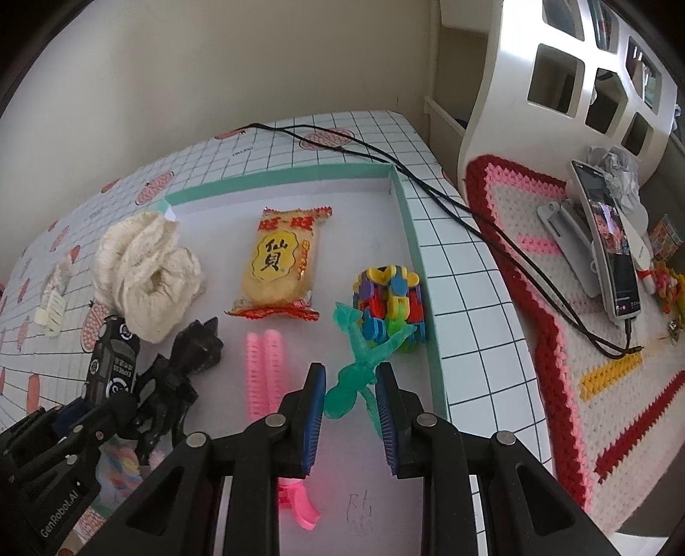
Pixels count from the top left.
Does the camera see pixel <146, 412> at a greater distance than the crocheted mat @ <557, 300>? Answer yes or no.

no

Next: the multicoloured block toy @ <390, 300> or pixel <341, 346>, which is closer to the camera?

the multicoloured block toy @ <390, 300>

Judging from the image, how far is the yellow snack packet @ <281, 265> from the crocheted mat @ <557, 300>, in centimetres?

22.0cm

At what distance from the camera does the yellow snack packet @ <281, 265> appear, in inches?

6.1in

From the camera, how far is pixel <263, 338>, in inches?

5.4in

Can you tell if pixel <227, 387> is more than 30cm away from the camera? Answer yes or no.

no

